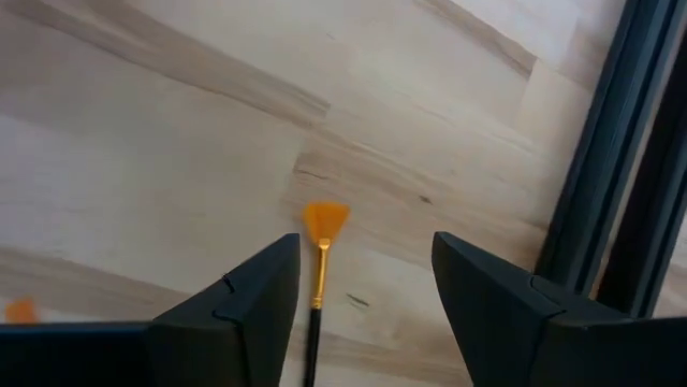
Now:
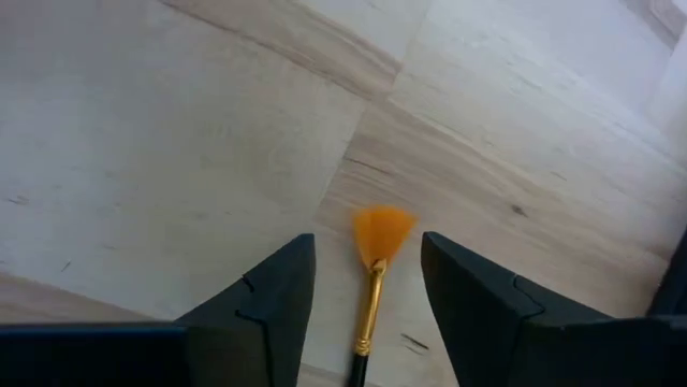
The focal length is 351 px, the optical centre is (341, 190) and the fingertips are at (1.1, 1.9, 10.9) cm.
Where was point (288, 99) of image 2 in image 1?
[251, 132]
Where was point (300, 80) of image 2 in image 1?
[259, 118]
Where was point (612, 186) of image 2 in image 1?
[495, 177]
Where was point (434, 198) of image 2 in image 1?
[361, 194]
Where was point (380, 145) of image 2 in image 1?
[319, 159]
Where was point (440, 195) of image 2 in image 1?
[366, 191]
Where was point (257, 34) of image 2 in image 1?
[229, 92]
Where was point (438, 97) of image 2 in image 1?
[360, 124]
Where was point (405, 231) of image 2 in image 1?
[343, 219]
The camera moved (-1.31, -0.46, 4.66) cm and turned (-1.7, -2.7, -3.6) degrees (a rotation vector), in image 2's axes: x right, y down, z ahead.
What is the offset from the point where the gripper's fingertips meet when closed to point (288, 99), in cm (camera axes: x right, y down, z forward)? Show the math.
In image 1: (251, 132)
Lens distortion: small
Corrected for the turn = (251, 132) rotated by (1.7, 2.7, 3.6) degrees = (272, 117)
Parallax in y = 117 - 99 = 18 px
Pixels from centre = 117 - 190 = -73 px
Depth = (focal length × move down - pixels from centre × move ahead) / parallax = (351 × (-0.46) - (-73) × 4.66) / 18 = (-161.46 - (-340.18)) / 18 = 178.72 / 18 = 9.9 cm
Right of the camera = (x - centre x) × depth / focal length = (288 - 341) × 9.9 / 351 = -1.5 cm
Down from the camera = (y - centre y) × depth / focal length = (99 - 190) × 9.9 / 351 = -2.6 cm
From the fingertips = (right, down, depth) - fingertips = (-1.5, -2.6, 9.9) - (1.1, 1.9, 10.9) = (-2.6, -4.5, -1.0) cm
Between the fingers? no
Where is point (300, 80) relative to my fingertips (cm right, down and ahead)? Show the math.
In image 1: (259, 118)
Lens distortion: small
Corrected for the turn = (259, 118) rotated by (1.7, 2.7, 3.6) degrees = (281, 103)
Parallax in y = 103 - 80 = 23 px
Pixels from centre = 103 - 190 = -87 px
Depth = (focal length × move down - pixels from centre × move ahead) / parallax = (351 × (-0.46) - (-87) × 4.66) / 23 = (-161.46 - (-405.42)) / 23 = 243.96 / 23 = 10.6 cm
Right of the camera = (x - centre x) × depth / focal length = (300 - 341) × 10.6 / 351 = -1.2 cm
Down from the camera = (y - centre y) × depth / focal length = (80 - 190) × 10.6 / 351 = -3.3 cm
From the fingertips = (right, down, depth) - fingertips = (-1.2, -3.3, 10.6) - (1.1, 1.9, 10.9) = (-2.3, -5.2, -0.3) cm
Between the fingers? no
